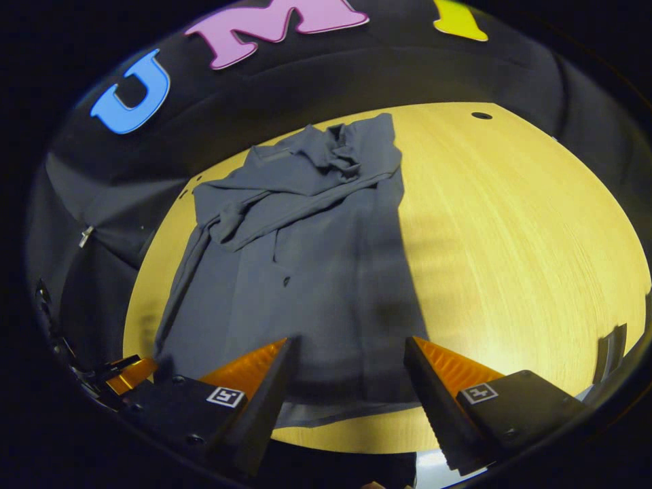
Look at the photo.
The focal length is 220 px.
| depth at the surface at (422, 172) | 11.2 inches |
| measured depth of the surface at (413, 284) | 7.7 inches |
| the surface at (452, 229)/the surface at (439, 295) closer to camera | the surface at (439, 295) |
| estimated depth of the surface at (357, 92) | 17.1 inches |
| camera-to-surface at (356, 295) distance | 7.9 inches |
